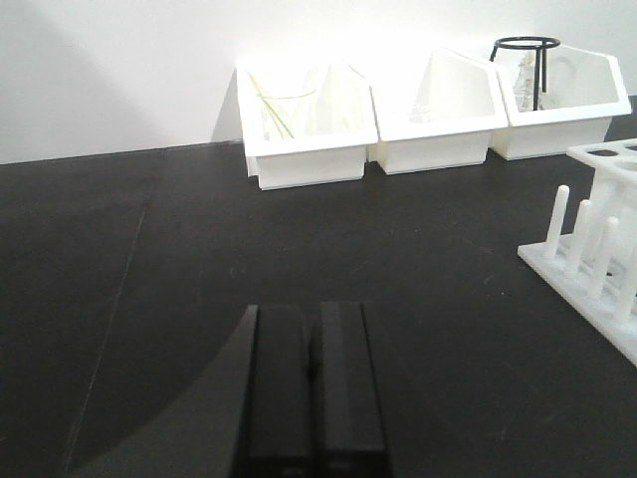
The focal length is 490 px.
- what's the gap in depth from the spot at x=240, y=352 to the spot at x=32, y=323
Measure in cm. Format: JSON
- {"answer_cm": 31.2}
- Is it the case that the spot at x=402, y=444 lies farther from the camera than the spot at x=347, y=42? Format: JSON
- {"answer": false}
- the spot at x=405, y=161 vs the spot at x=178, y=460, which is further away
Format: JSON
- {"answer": "spot at x=405, y=161"}
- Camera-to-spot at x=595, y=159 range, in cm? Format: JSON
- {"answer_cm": 38.3}
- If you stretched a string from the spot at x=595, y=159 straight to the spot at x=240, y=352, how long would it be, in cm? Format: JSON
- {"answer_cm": 37.9}
